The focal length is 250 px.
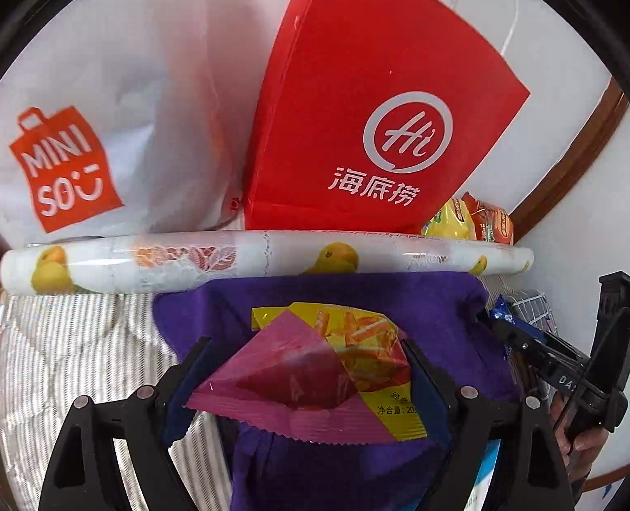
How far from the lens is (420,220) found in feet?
0.950

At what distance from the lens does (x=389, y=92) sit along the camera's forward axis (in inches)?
5.79

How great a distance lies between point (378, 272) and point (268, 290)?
10.7cm

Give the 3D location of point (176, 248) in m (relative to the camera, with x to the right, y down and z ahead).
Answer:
(-0.100, -0.006, 0.161)

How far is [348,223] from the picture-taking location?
265 mm

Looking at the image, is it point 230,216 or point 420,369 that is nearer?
point 420,369

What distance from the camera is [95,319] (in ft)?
0.493

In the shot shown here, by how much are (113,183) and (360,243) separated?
20.2 cm

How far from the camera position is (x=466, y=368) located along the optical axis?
24.0cm

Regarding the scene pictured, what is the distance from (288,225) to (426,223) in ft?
0.601

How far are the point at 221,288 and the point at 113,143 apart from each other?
129 millimetres

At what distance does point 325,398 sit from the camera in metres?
0.084

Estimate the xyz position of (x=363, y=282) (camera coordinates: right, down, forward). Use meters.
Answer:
(0.045, 0.025, 0.232)

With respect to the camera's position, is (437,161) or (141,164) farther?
(437,161)

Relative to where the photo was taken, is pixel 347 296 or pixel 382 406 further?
pixel 347 296

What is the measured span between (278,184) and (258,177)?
0.061 feet

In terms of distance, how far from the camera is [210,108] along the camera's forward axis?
156 mm

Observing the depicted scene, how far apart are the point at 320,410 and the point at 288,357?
0.97 inches

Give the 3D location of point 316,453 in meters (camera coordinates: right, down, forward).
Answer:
(0.003, 0.150, 0.148)

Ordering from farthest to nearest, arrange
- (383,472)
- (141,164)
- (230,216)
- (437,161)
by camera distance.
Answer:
(230,216), (437,161), (383,472), (141,164)

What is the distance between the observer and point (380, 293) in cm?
24.3

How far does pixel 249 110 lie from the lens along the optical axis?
0.769 feet

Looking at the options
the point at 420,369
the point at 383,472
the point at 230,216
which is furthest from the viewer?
the point at 230,216
